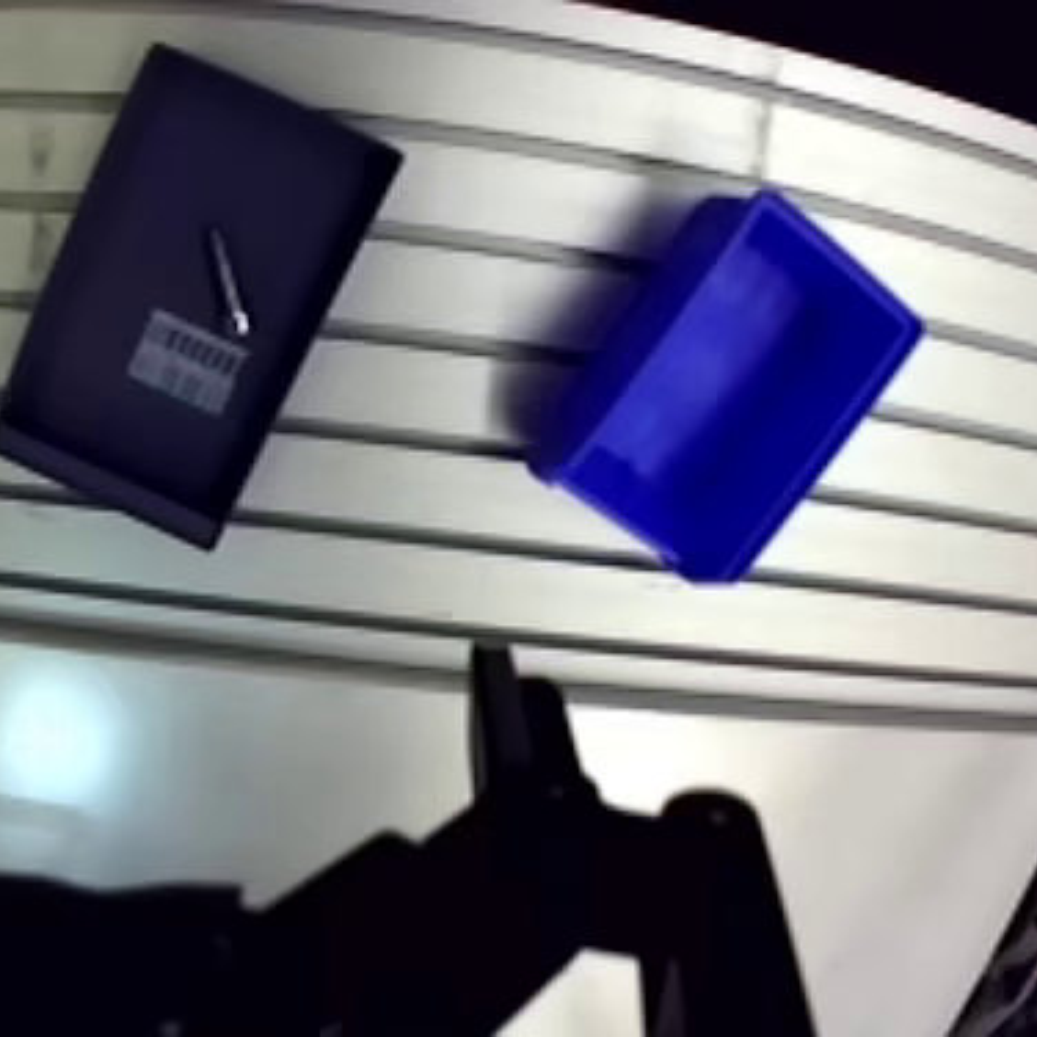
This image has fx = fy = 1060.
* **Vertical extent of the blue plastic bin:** 7.5 centimeters
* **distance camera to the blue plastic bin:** 50.4 centimeters
